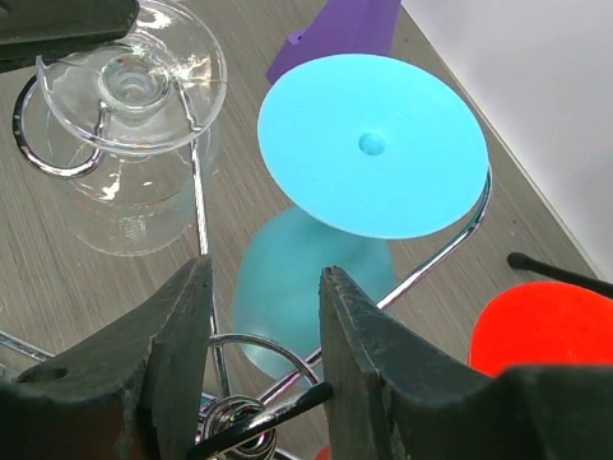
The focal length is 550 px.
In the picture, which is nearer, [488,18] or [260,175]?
[260,175]

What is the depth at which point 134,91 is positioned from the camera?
0.162 meters

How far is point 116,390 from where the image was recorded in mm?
63

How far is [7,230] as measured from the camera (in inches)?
18.61

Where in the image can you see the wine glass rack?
(242, 446)

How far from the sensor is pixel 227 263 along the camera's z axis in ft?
1.717

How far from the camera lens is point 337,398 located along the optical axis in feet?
0.373

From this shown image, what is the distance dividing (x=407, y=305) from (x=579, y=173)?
0.920 ft

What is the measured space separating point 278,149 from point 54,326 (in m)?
0.358

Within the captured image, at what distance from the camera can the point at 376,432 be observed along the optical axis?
0.072m

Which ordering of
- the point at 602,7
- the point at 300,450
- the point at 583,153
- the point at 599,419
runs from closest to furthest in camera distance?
the point at 599,419 → the point at 300,450 → the point at 602,7 → the point at 583,153

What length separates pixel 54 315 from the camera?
1.487ft

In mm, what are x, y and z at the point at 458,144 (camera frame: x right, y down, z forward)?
(49, -28, 182)

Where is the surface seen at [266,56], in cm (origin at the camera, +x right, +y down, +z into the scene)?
(-4.9, -21.1, 66.1)

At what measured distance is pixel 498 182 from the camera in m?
0.679

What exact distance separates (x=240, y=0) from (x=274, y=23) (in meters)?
0.054

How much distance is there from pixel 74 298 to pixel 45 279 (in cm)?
3.1

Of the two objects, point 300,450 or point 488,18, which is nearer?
point 300,450
